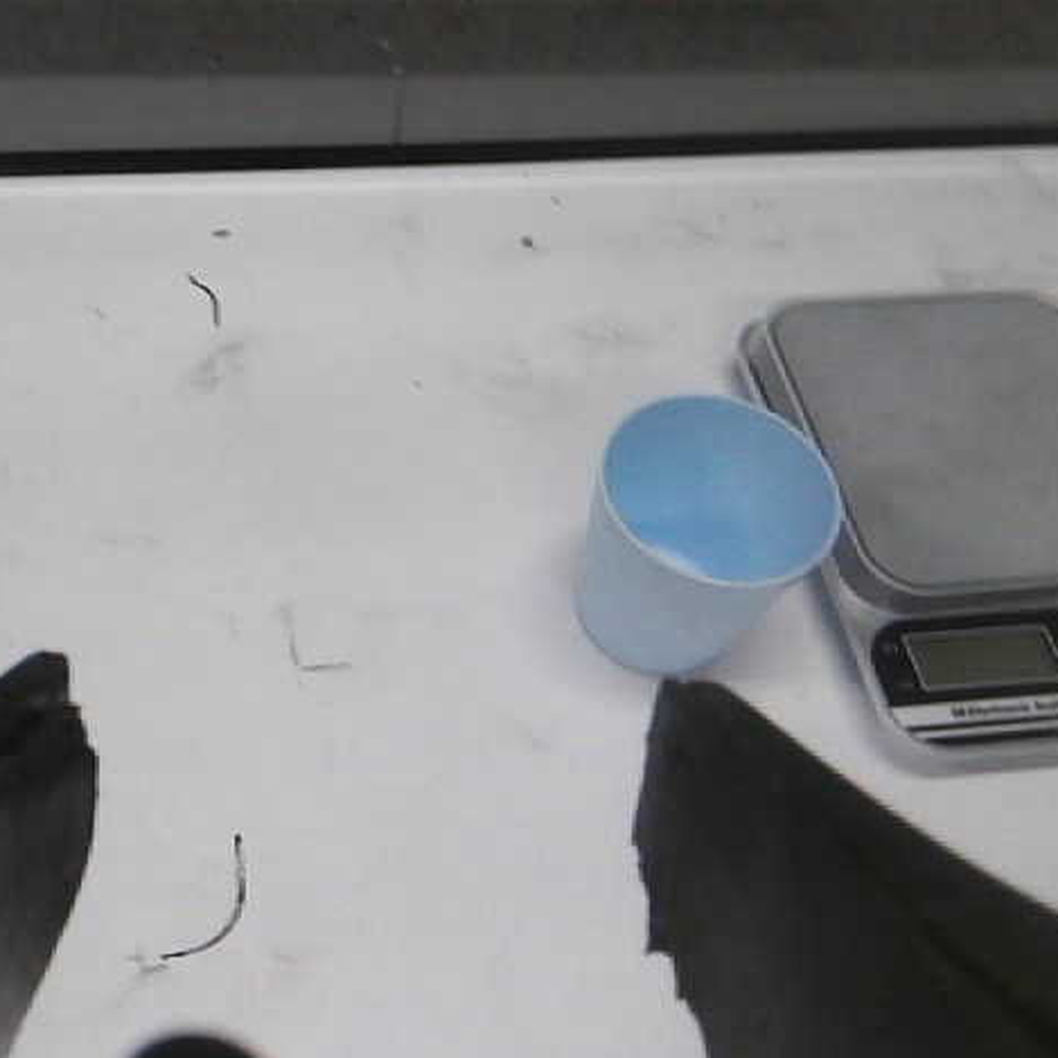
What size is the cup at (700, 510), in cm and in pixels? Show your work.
Actual span ≈ 9.7 cm
Edge pixels: (583, 620), (791, 426)
Apparent span = sqrt((791 - 583)^2 + (620 - 426)^2) = 284 px
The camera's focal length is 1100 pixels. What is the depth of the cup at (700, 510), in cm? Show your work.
Distance = focal length * actual span / apparent span = 1100 * 9.7 / 284 = 37.6 cm
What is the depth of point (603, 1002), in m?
0.335
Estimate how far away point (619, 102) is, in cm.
55.4
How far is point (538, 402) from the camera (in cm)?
47.4
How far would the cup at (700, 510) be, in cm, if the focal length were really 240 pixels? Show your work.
Distance = focal length * actual span / apparent span = 240 * 9.7 / 284 = 8.2 cm
